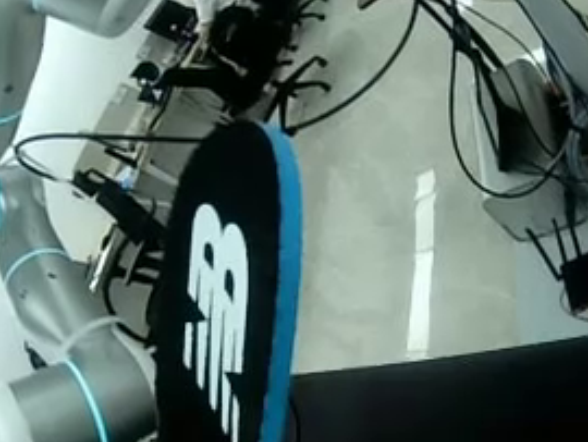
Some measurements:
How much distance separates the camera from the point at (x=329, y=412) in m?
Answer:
about 0.50 m
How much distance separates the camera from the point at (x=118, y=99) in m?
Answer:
about 3.72 m
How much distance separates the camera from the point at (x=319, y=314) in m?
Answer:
about 1.94 m
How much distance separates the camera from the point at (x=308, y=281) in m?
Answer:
about 2.14 m
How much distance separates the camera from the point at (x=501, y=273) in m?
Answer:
about 1.29 m
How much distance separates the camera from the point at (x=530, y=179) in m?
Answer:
about 0.93 m
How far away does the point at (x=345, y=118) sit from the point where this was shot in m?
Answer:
about 2.62 m
